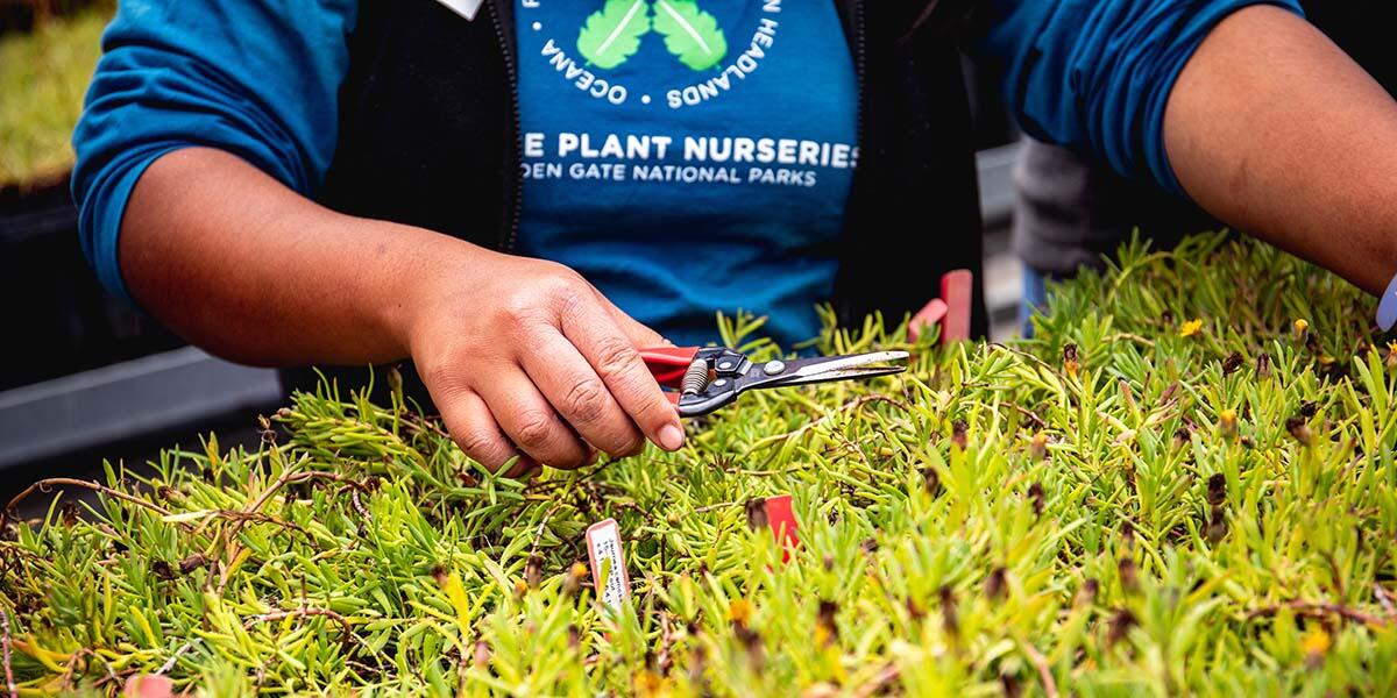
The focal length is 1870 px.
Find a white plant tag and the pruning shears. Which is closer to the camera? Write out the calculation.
White plant tag: at (608, 561), depth: about 84.9 cm
Pruning shears: at (743, 375), depth: about 96.9 cm
Compare the depths: 84.9 < 96.9
Closer to the camera: white plant tag
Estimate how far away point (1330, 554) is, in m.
0.76
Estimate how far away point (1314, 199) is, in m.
1.06
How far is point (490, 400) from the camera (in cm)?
93.9
